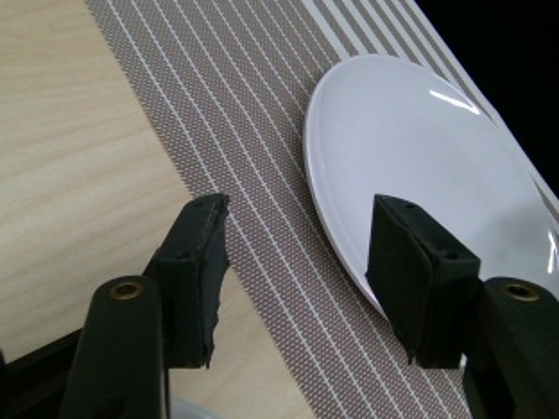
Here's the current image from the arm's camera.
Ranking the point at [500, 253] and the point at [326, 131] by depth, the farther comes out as the point at [500, 253].
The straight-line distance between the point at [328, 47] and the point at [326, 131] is 3.4 inches.
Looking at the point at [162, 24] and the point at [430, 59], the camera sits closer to the point at [162, 24].
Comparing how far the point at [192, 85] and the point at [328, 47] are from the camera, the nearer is the point at [192, 85].
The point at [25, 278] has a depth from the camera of 5.2 inches.
